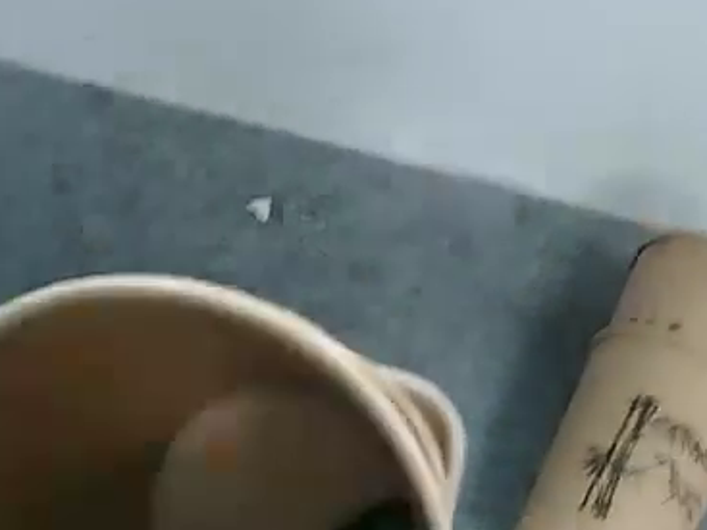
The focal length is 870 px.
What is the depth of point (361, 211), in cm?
40.2
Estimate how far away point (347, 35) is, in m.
0.370
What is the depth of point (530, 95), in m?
0.375
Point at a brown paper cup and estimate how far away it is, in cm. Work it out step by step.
Pixel: (655, 426)
Edges: (554, 443), (705, 507)
Apparent size = sqrt((705 - 554)^2 + (507 - 443)^2) = 164 px
True size ≈ 5.8 cm
Distance from the camera = focal length * true size / apparent size = 870 * 5.8 / 164 = 30.8 cm
